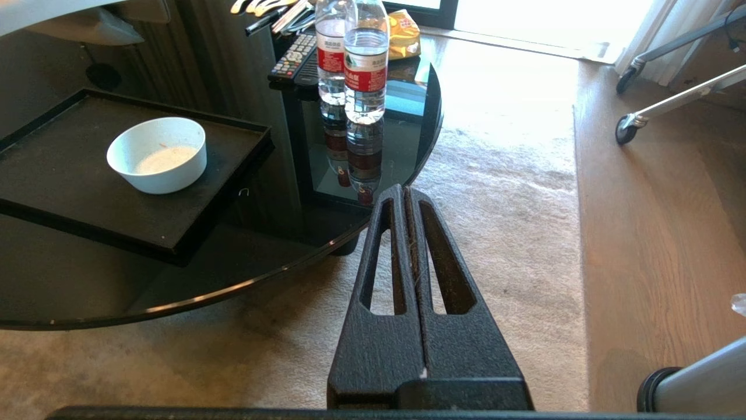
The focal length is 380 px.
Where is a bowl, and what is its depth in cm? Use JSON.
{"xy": [156, 155], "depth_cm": 53.7}
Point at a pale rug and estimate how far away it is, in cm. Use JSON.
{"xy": [239, 353], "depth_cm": 77.9}
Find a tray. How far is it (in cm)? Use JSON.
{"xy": [66, 193], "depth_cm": 47.6}
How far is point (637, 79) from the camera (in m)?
1.573
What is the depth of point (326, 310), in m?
0.850
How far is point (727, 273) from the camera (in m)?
0.942
